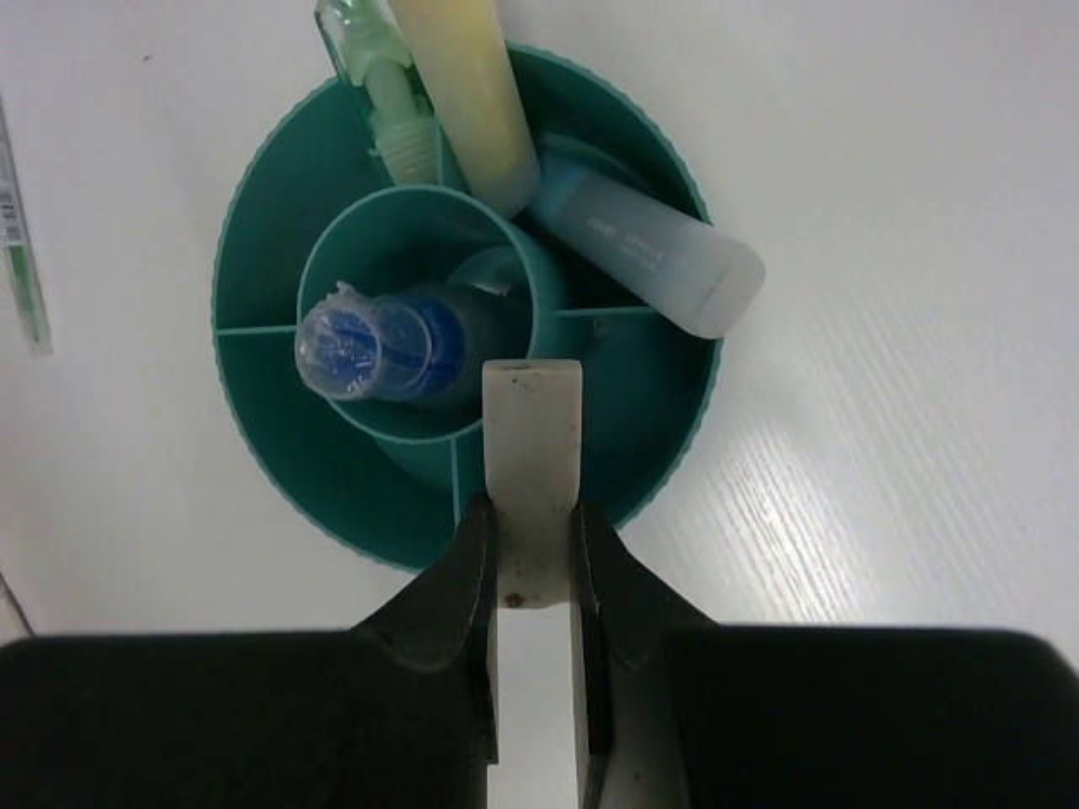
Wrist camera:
### Suppose the mint-green stick at (x=375, y=69) got nudged directly away from the light-blue stick at (x=649, y=245). Would it move to the right or left in the image?
left

### After rotating the photo 90 degrees clockwise, is the light-blue stick at (x=649, y=245) lower or higher than the yellow stick at (x=474, y=101)?
lower

